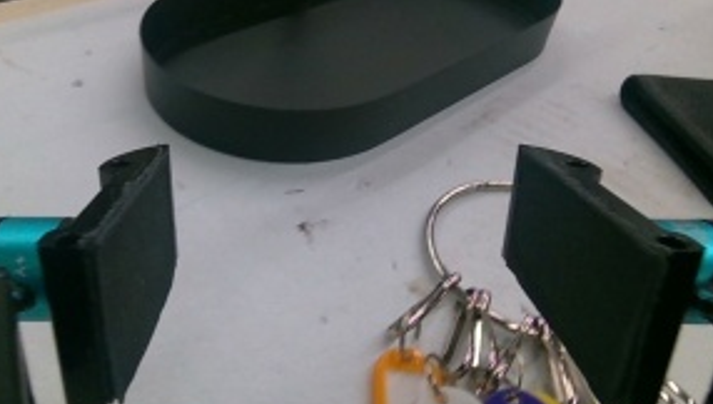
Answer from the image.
In this picture, how far from the camera is point [143, 138]?
Its depth is about 0.249 m.
How far is point [143, 138] to point [213, 307]?
~0.105 m
Give me the depth of point [213, 307].
0.188 m or so.
As seen in the photo, which lies farther from the camera: point [58, 270] or point [310, 230]?
Point [310, 230], it's more distant.
